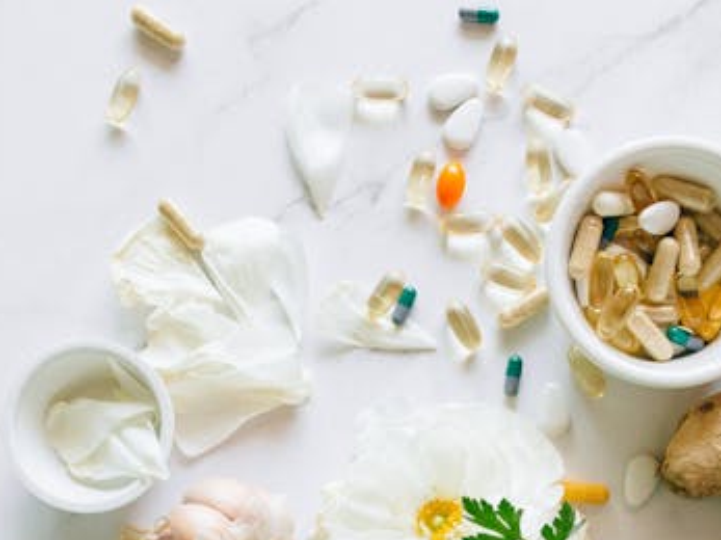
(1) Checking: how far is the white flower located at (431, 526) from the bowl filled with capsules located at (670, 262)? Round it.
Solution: 5 inches
